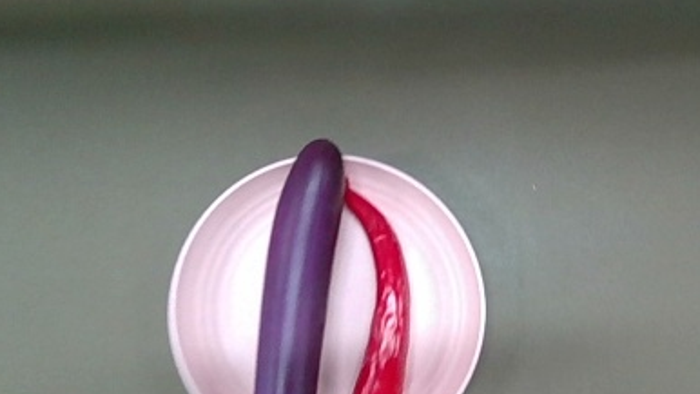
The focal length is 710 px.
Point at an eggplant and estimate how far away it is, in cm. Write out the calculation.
Pixel: (303, 236)
Endpoints: (258, 349), (319, 356)
Apparent size = sqrt((319 - 258)^2 + (356 - 349)^2) = 61 px
Real size ≈ 3.6 cm
Depth = focal length * real size / apparent size = 710 * 3.6 / 61 = 41.9 cm
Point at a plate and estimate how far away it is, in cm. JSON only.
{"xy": [218, 276], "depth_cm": 45.3}
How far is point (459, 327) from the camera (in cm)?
45.4
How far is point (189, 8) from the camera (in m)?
0.465
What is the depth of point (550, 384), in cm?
47.0
